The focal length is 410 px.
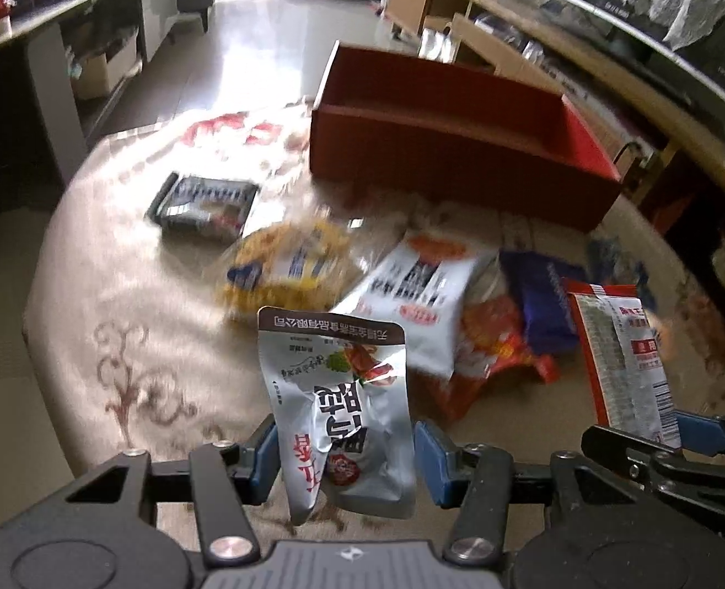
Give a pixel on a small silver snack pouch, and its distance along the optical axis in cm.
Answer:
[339, 389], 13.7 cm

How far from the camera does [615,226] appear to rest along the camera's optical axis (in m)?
0.37

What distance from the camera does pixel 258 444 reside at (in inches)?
4.31

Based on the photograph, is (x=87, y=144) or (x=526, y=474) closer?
(x=526, y=474)

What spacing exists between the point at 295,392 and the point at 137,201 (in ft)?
0.81

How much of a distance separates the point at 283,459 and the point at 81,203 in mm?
294

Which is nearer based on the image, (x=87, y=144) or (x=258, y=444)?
(x=258, y=444)

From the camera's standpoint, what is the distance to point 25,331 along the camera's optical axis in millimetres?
223

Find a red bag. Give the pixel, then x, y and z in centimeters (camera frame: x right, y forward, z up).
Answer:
[491, 355], at (7.6, 23.2, -3.5)

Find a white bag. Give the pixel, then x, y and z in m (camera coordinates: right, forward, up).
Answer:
(419, 295), at (0.031, 0.220, -0.001)

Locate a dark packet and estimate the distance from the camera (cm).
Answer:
(204, 204), 27.2 cm

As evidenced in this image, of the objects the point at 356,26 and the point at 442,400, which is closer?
the point at 442,400

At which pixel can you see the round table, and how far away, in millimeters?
[89, 278], 240 millimeters

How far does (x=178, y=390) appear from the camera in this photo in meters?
0.21

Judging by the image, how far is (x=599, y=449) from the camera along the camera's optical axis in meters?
0.15

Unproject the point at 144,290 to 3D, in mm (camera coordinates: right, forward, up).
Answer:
(-142, 241, 5)

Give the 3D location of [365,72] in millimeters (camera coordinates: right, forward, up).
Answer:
(4, 405, 245)

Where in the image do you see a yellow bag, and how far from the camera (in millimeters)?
(286,267), 229 millimeters

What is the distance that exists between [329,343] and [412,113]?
369 millimetres

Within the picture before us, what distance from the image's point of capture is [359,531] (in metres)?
0.18

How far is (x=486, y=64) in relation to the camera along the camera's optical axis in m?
0.92

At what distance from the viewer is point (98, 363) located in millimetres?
207

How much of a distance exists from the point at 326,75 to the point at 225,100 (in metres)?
0.80
